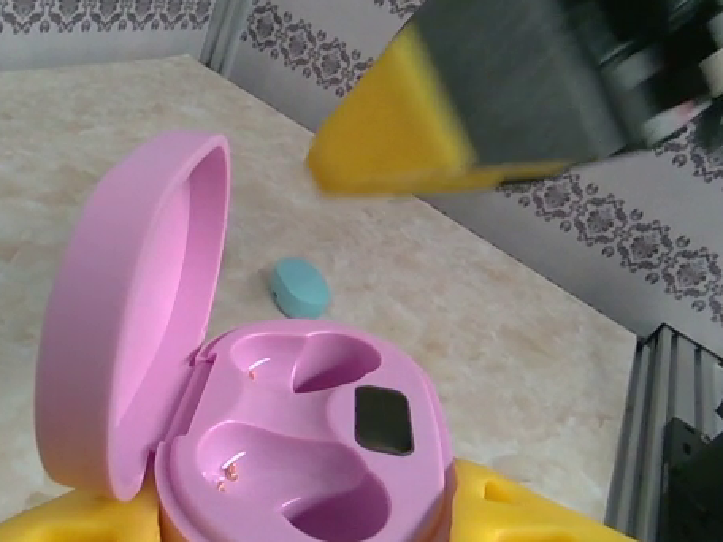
does pixel x=511, y=257 exceed 20 inches in distance from the camera
(yes/no)
Yes.
which is deeper pixel x=600, y=41 or pixel x=195, y=376
Pixel x=600, y=41.
Please determine whether pixel x=601, y=414 is closer to the camera than pixel x=579, y=284. (yes/no)
Yes.
In this picture, how far from the camera is pixel x=0, y=363?
About 13.8 inches.
Please report the distance between the lens and pixel x=468, y=305.
About 25.4 inches.
